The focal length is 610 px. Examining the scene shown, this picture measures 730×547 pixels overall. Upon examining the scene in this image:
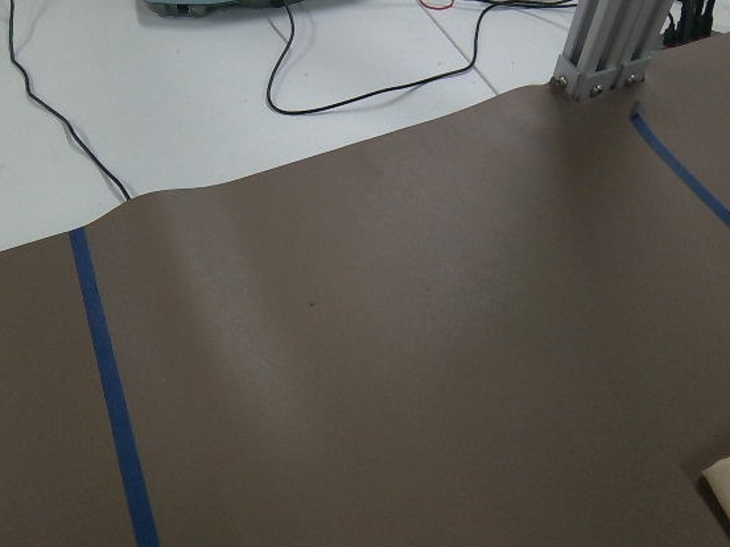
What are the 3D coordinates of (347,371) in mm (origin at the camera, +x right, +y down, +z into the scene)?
(-10, 55, 342)

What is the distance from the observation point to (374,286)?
0.375 meters

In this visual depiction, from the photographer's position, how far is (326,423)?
1.065 feet

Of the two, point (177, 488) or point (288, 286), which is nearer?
point (177, 488)

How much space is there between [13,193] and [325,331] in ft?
1.230

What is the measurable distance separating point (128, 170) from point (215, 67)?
0.164 m

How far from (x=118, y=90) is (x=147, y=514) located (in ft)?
1.598

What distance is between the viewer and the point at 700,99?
1.557 ft

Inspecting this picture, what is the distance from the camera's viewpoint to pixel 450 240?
0.395 m

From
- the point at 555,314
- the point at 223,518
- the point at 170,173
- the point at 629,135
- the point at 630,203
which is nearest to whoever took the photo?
the point at 223,518

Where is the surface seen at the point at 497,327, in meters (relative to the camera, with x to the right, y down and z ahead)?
(0.077, 0.032, 0.358)

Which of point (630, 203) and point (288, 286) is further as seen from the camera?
point (630, 203)

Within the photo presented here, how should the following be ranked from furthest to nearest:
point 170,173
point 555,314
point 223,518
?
point 170,173 → point 555,314 → point 223,518

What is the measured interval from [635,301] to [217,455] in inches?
10.09

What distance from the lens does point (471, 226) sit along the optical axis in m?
0.402

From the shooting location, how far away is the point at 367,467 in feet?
1.021

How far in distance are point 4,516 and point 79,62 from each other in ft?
1.725

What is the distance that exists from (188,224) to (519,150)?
23.6 cm

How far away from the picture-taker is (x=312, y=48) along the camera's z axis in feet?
2.247

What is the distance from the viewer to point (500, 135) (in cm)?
45.1

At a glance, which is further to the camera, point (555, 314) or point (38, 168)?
point (38, 168)

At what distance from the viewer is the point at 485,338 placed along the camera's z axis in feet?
1.163

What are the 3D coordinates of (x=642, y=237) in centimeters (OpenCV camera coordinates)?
(17.8, -2.3, 39.6)
